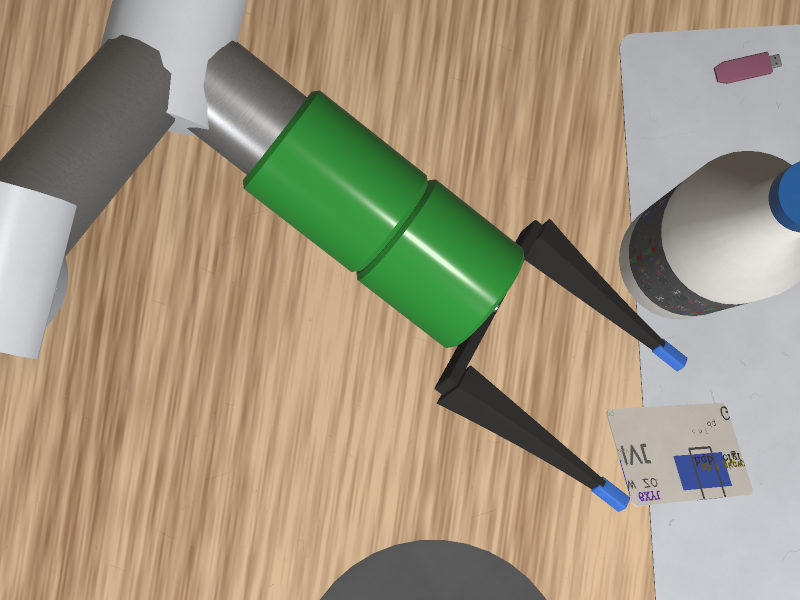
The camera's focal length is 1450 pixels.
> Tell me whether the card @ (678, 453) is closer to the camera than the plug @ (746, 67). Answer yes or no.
Yes
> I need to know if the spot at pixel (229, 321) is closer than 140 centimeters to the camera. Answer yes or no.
Yes
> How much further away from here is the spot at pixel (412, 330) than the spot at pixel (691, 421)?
12.0 centimeters, approximately.
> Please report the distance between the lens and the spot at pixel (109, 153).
67.3 centimeters or so.
